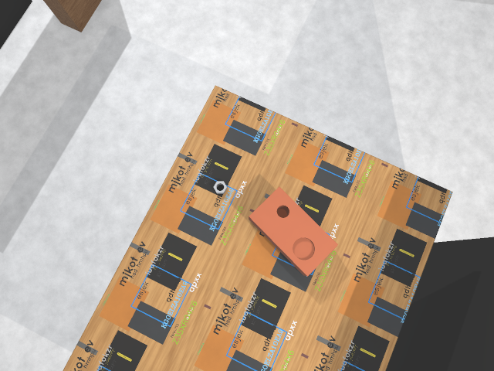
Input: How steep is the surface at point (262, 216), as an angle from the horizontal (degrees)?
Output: 0
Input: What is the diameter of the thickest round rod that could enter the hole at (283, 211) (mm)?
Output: 26
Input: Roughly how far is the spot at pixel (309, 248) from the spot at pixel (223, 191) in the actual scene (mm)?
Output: 219
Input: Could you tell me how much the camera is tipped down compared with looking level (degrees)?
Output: 79
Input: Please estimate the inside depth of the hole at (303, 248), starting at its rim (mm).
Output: 7
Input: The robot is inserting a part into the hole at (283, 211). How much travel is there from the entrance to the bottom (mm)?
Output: 48
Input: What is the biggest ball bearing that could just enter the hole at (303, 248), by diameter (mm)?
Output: 44
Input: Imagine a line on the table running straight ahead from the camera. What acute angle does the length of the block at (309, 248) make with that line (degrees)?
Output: 44
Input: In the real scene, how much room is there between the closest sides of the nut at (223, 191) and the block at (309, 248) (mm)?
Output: 78
